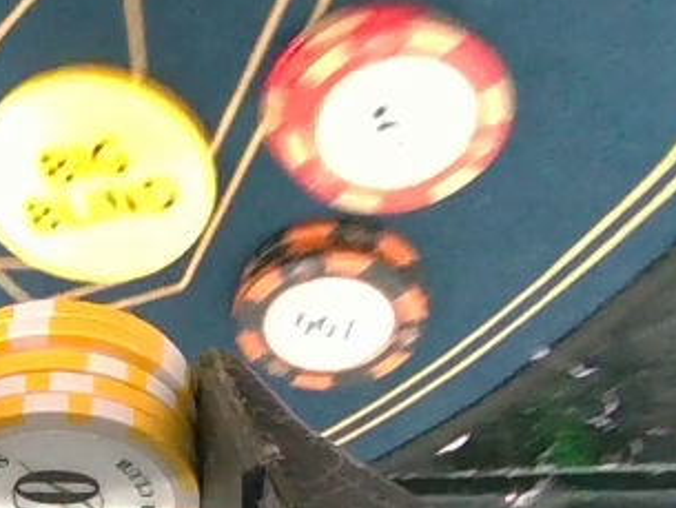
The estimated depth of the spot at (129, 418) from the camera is 12.1cm.
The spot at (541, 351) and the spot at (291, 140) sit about 8.8cm from each other.
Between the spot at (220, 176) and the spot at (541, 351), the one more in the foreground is the spot at (220, 176).
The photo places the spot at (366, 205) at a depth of 19.4cm.
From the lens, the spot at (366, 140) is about 18.5cm away.
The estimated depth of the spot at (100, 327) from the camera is 12.6cm.
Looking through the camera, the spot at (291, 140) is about 18.4cm away.
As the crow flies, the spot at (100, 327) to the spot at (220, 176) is 7.8cm.
